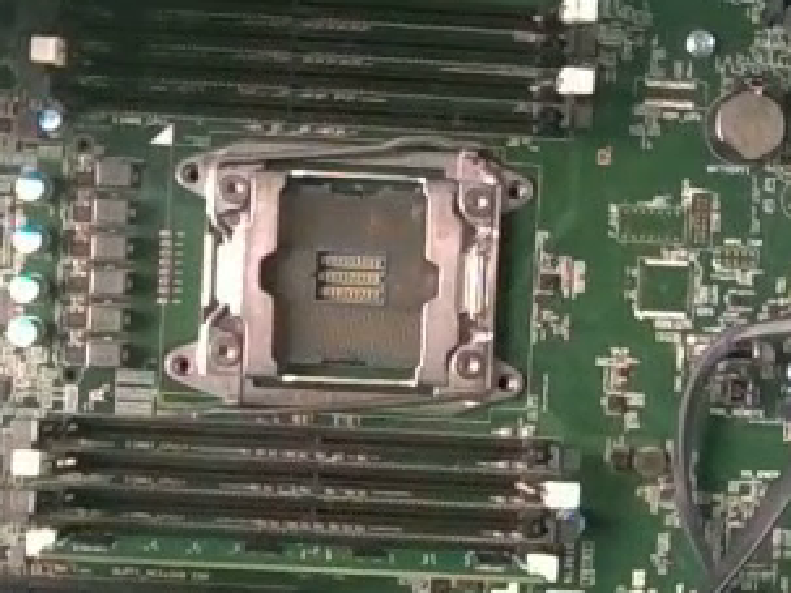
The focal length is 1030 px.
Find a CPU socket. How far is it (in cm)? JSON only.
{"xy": [351, 262], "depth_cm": 29.8}
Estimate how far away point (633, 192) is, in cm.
30.1
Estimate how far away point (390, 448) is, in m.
0.30
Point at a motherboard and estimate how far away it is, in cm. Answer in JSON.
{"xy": [285, 291], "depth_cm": 29.7}
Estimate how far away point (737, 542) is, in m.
0.28
